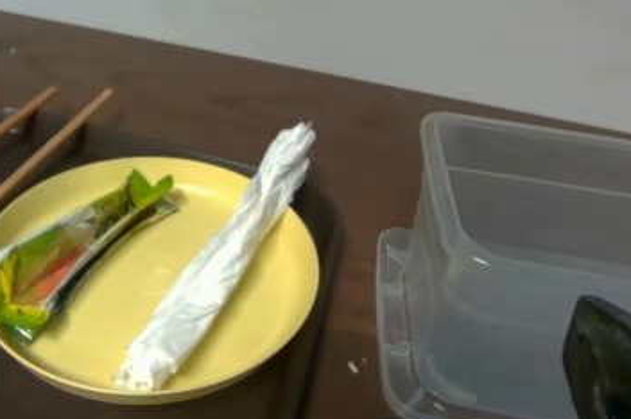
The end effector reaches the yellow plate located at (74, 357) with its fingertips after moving ninety-five millimetres to the left, one hundred forty-two millimetres down and one hundred thirty-six millimetres forward.
